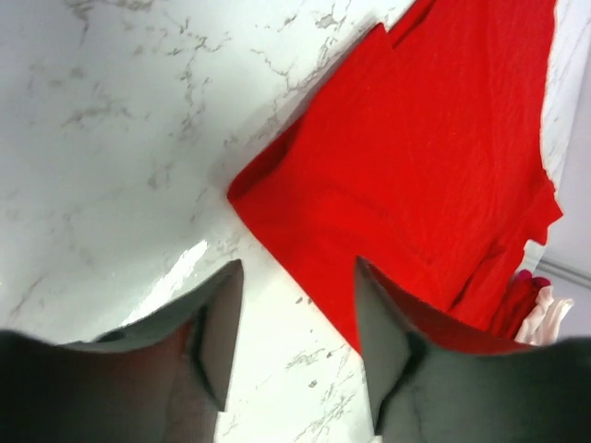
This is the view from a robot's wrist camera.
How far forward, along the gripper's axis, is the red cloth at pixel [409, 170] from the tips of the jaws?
108 mm forward.

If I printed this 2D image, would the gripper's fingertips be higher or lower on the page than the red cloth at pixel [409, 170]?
Lower.

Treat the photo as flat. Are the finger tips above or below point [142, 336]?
Above.

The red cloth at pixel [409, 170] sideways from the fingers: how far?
78 mm to the right.

